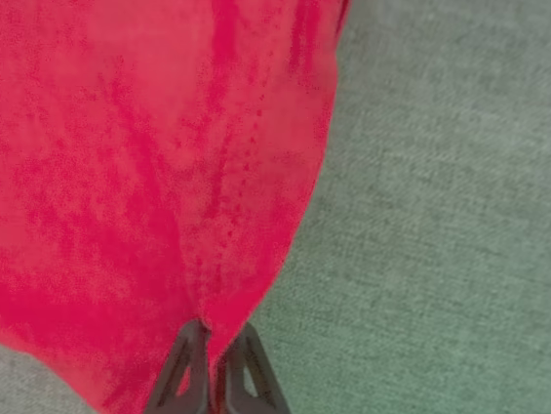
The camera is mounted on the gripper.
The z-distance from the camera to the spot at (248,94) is 4.1 in.
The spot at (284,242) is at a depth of 4.1 in.
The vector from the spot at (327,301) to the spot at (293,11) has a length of 2.3 in.
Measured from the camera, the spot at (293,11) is 4.1 in away.
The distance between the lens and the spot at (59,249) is 4.2 in.
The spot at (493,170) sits 4.1 in from the camera.
